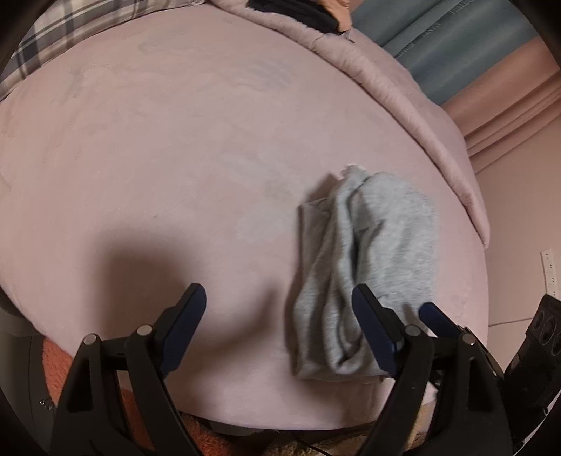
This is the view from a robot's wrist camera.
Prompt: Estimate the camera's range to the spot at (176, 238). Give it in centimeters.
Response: Its depth is about 16.2 centimeters.

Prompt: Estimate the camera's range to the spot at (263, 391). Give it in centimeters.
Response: Its depth is about 14.9 centimeters.

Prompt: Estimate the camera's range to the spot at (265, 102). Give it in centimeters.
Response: Its depth is about 27.5 centimeters.

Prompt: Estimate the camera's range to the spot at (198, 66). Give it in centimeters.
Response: Its depth is about 24.1 centimeters.

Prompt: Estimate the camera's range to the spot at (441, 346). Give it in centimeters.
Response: Its depth is about 6.6 centimeters.

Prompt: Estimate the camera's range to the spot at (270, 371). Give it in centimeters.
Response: Its depth is about 15.9 centimeters.

